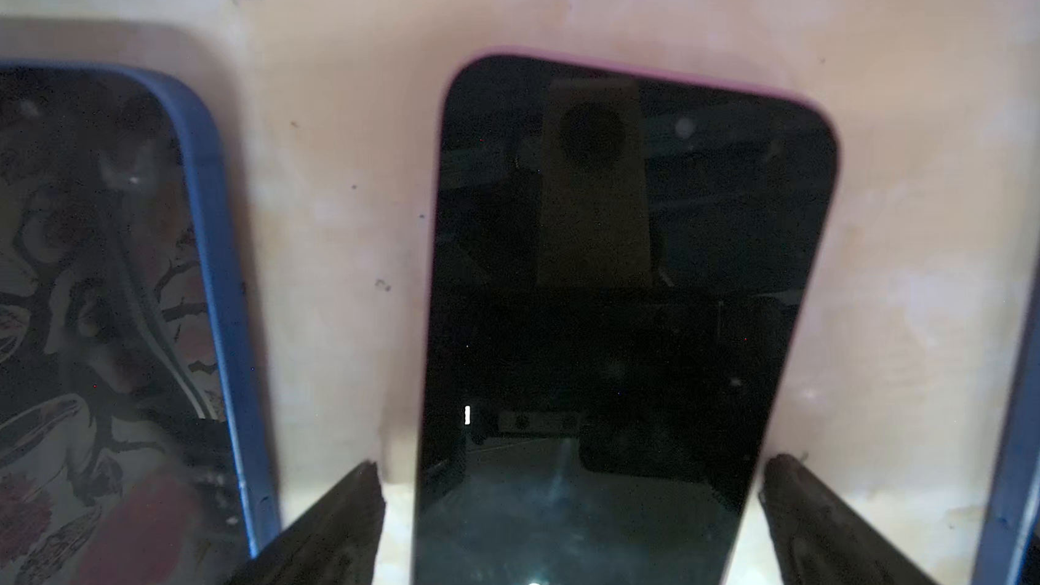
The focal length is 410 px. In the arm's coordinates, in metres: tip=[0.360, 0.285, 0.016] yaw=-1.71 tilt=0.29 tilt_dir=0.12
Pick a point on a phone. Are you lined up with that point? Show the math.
Phone: pixel (632, 194)
Spot straight below the gripper: (567, 480)
Gap right in the image ≈ 0.013 m
Gap up in the image ≈ 0.061 m
Image right, in the arm's axes = (cos(yaw), sin(yaw)) = (cos(-1.71), sin(-1.71)) = (-0.139, -0.990)
Image up, in the arm's axes = (-sin(yaw), cos(yaw)) = (0.990, -0.139)
Move = gap right * image right + gap up * image up = 0.013 * (-0.139, -0.990) + 0.061 * (0.990, -0.139) = (0.059, -0.021) m
Target = tip + move = (0.360, 0.285) + (0.059, -0.021) = (0.419, 0.264) m
Length of the move = sqrt(0.059^2 + (-0.021)^2) = 0.063 m
Lined up (within 0.02 m)? 0.063 >= 0.02, so no
